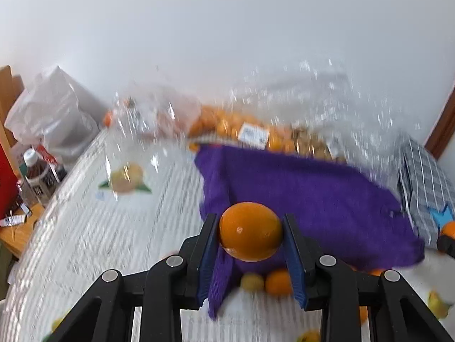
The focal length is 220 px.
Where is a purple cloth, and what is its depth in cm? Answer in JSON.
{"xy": [357, 222], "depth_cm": 32.8}
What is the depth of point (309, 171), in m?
0.401
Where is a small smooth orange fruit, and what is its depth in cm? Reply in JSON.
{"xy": [250, 230], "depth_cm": 10.0}
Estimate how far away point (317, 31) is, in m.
0.412
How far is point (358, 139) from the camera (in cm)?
43.6
